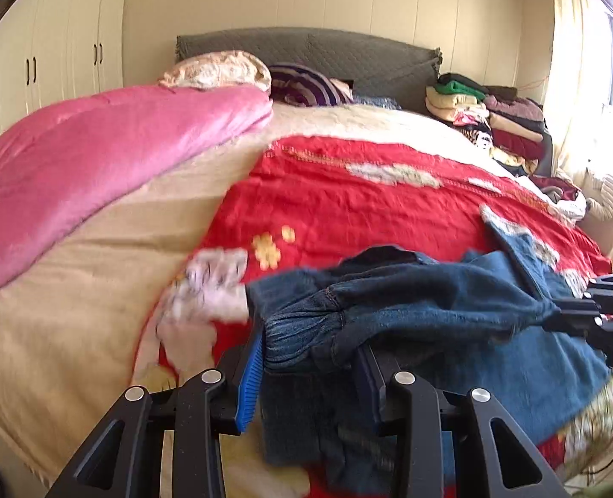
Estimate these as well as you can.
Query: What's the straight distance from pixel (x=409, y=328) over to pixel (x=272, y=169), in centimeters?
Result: 39.6 cm
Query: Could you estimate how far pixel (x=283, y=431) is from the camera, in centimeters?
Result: 12.4 cm
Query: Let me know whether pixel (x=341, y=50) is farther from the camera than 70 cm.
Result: yes
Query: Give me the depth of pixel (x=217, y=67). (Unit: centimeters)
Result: 87.1 cm
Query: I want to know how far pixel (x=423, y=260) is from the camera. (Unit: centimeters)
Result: 14.4 cm
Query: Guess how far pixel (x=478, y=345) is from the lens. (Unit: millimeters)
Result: 117 mm
